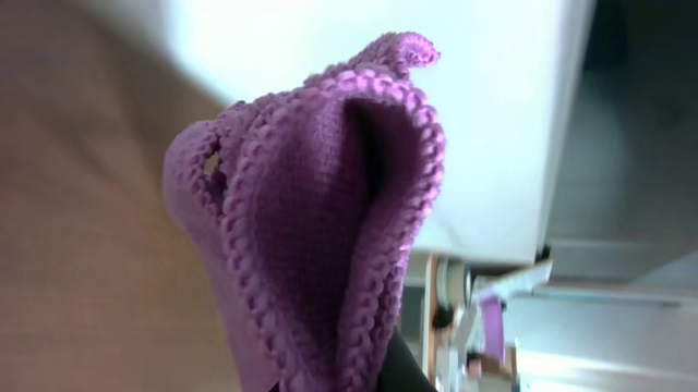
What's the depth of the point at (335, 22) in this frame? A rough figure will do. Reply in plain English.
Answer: Along the camera's viewing axis, the point at (335, 22) is 0.34 meters out.
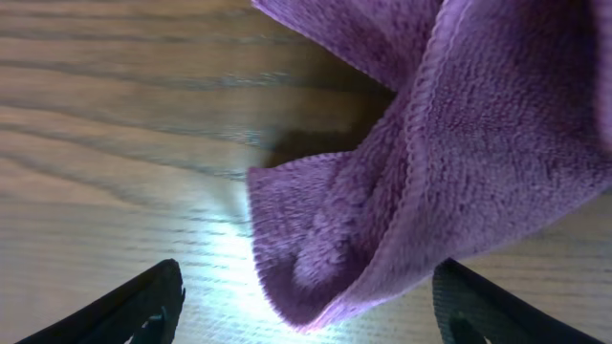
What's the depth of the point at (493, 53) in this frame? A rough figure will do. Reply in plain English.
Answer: Along the camera's viewing axis, the point at (493, 53) is 0.09 meters out.
